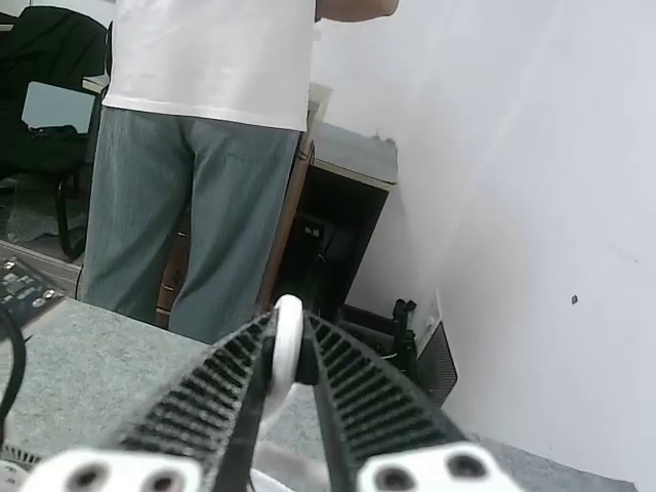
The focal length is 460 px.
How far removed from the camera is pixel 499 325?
1.179 meters

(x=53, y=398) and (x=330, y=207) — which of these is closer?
(x=53, y=398)

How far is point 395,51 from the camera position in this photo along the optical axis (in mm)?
1692

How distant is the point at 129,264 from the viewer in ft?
3.284

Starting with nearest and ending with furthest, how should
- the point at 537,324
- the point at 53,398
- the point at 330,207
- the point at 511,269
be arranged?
the point at 53,398, the point at 537,324, the point at 511,269, the point at 330,207

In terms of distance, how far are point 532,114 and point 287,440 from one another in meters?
1.172

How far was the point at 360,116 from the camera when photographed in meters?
1.814

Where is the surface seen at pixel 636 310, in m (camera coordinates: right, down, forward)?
(0.495, 0.109, 0.737)

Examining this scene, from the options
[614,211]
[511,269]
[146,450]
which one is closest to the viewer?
[146,450]

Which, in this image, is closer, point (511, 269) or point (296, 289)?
point (511, 269)

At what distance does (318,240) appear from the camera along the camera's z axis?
1.820 meters

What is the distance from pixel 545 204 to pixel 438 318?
25.06 inches

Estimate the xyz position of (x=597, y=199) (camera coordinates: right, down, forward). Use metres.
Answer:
(0.540, -0.082, 0.919)

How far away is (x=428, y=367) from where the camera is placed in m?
1.589

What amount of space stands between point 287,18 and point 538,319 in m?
0.790

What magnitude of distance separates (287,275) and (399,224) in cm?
49.7

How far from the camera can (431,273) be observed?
1868 mm

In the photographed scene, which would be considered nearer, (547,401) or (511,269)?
(547,401)

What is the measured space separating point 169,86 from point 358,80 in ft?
3.512

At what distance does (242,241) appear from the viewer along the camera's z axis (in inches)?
39.01

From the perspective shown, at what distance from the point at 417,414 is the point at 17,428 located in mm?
486

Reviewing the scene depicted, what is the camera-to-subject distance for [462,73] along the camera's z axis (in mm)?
1632

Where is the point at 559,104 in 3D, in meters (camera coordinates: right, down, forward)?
(0.598, -0.346, 1.181)
